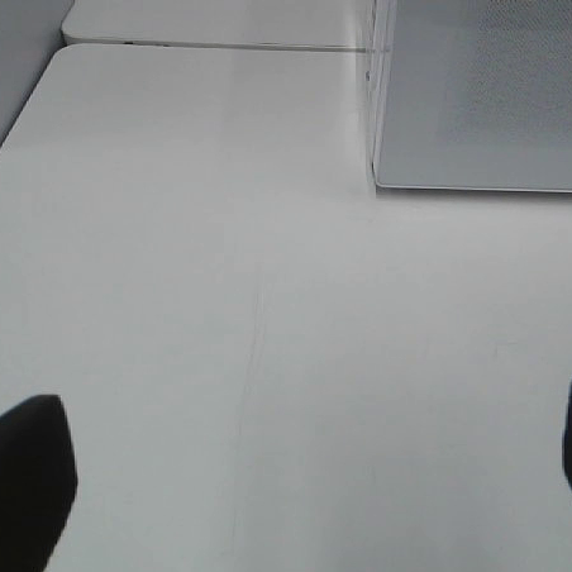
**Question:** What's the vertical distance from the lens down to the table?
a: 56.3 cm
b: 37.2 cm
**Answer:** b

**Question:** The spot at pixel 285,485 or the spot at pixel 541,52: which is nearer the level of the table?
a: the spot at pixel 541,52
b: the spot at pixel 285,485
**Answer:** b

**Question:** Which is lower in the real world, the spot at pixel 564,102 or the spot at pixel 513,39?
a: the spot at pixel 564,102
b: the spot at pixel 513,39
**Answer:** a

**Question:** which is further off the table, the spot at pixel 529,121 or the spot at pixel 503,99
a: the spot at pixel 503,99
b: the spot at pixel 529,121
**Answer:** a

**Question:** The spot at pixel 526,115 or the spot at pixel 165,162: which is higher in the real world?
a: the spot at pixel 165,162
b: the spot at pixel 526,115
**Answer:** b

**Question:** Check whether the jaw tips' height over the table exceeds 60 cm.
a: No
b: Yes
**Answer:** a

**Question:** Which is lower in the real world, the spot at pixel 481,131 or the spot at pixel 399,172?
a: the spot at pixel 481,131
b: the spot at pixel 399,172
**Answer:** b

